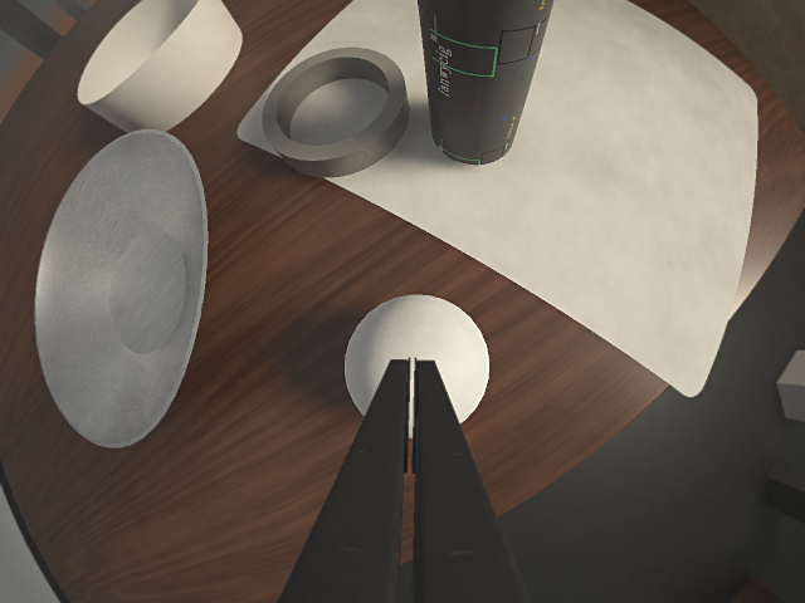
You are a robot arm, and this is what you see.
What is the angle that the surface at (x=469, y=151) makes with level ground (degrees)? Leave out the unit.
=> 90
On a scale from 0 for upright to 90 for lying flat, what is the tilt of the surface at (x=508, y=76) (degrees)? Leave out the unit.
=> 0
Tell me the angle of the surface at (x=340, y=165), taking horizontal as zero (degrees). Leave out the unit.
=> 90
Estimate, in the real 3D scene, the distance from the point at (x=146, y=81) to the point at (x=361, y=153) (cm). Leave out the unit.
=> 19
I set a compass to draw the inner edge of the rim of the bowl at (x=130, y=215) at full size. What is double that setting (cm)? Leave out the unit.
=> 21
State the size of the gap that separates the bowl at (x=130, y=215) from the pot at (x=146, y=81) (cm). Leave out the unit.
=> 4
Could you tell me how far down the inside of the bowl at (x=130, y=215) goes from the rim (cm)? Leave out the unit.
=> 5
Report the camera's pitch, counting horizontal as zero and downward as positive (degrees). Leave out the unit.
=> 81
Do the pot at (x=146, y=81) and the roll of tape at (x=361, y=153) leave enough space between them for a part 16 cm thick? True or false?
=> false
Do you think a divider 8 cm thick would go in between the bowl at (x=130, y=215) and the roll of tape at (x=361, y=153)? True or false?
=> false
